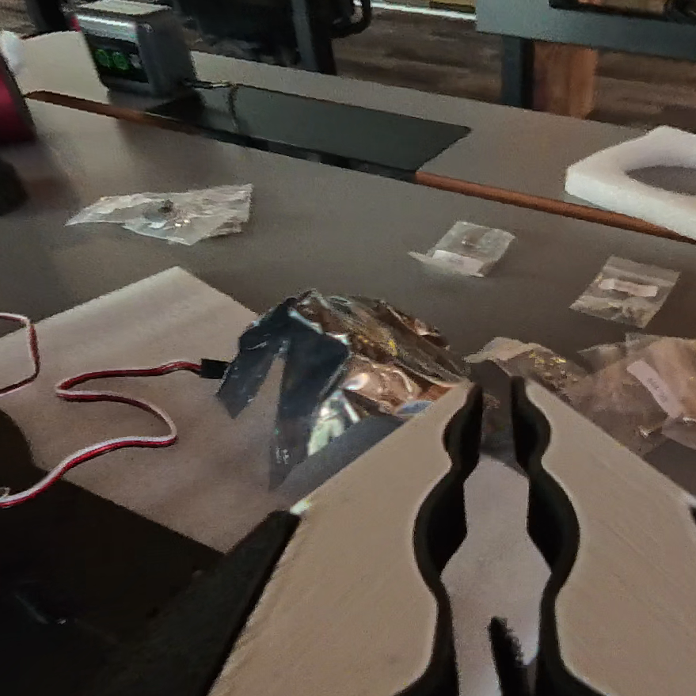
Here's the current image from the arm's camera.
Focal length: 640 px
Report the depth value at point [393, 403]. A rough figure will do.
Approximately 20 cm

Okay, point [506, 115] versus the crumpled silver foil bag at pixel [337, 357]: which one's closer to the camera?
The crumpled silver foil bag at pixel [337, 357]

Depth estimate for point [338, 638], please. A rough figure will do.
Approximately 7 cm

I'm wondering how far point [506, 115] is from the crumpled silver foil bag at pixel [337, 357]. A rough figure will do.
Approximately 42 cm

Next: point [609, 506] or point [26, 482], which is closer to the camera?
Point [609, 506]

